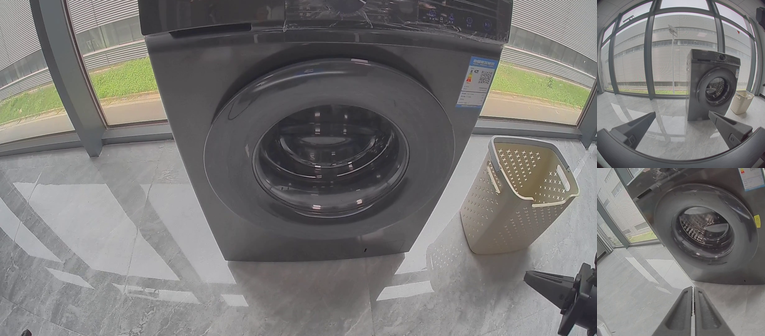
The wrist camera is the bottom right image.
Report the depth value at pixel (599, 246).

3.05 m.

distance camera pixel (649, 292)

1.07 m.

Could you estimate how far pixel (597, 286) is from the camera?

1.80 m.

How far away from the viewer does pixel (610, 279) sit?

1.74 m.

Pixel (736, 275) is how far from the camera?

0.59 m.

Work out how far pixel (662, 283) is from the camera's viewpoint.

1.08 m.

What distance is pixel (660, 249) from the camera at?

1.65 m.

